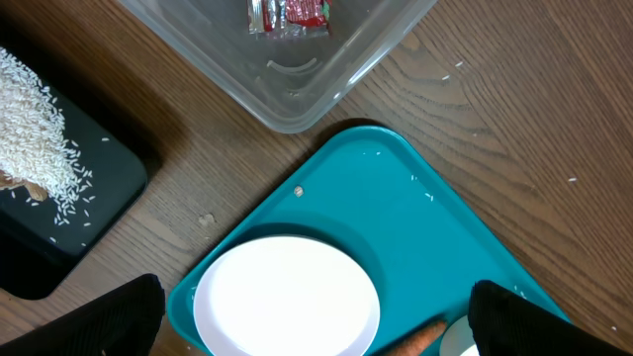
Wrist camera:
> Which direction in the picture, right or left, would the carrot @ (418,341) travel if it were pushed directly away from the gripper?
right
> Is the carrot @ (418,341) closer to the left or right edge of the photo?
right
